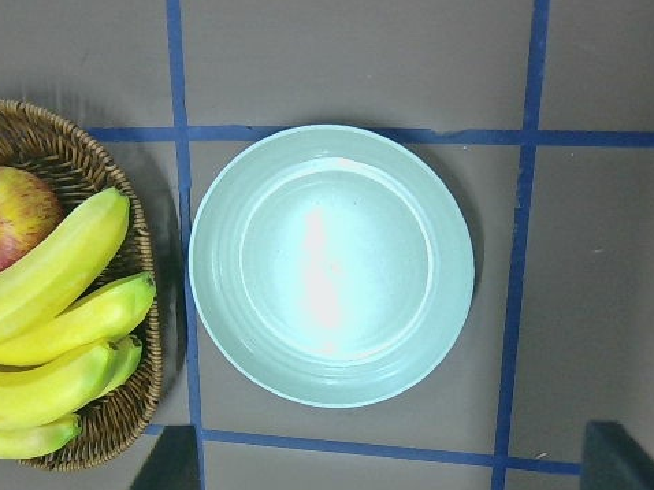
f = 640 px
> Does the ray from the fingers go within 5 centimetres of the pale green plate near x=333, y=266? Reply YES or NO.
YES
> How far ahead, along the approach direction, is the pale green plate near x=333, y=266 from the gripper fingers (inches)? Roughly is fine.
12
